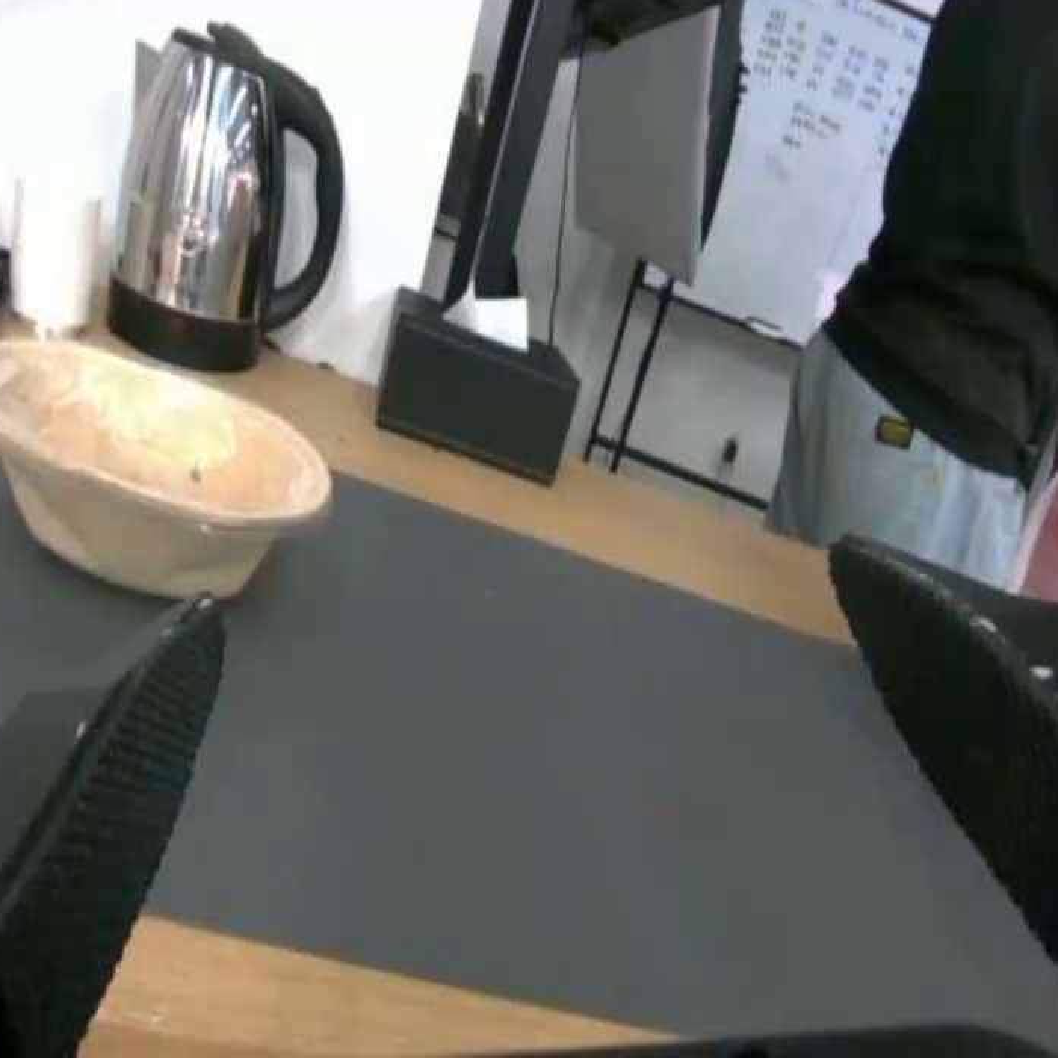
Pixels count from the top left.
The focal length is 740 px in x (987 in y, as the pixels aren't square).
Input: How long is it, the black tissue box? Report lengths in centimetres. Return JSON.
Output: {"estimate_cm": 19.7}
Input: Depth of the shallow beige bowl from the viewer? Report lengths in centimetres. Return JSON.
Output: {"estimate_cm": 46.8}
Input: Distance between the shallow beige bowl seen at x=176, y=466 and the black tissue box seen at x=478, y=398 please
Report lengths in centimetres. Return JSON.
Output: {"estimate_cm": 35.8}
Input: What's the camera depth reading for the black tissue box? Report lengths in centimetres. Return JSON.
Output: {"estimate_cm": 75.8}
